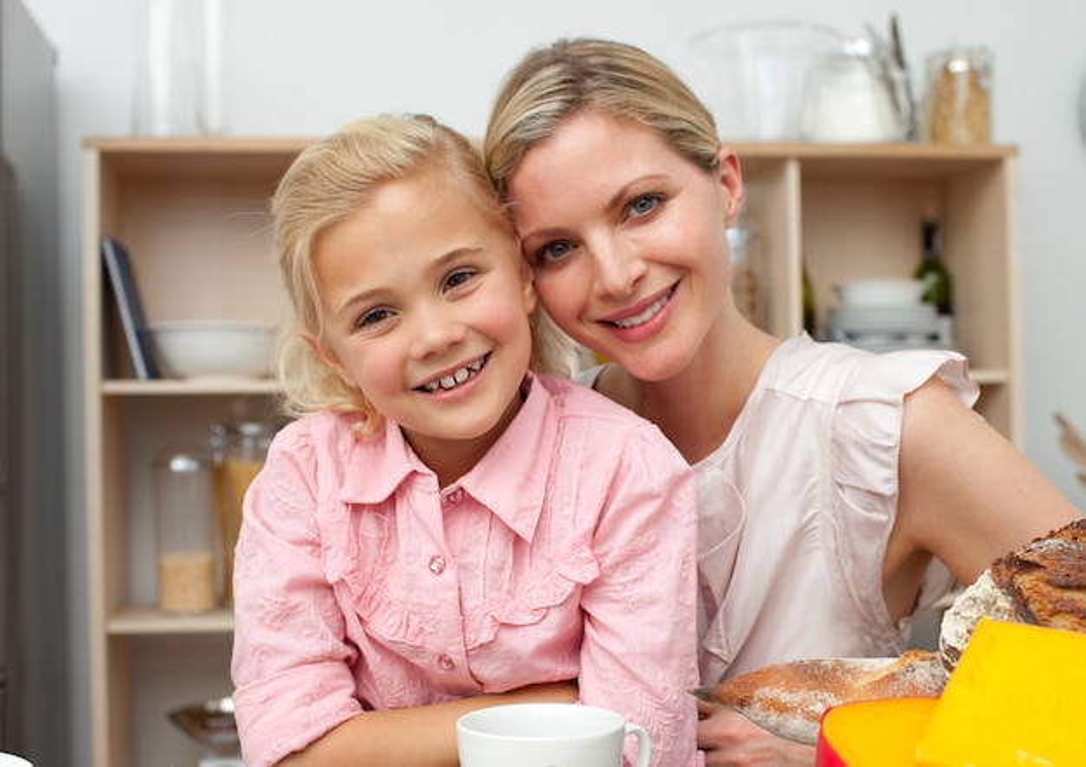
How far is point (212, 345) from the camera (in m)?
2.570
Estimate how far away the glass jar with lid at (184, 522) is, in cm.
263.7
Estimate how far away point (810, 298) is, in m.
2.820
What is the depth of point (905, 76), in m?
2.732
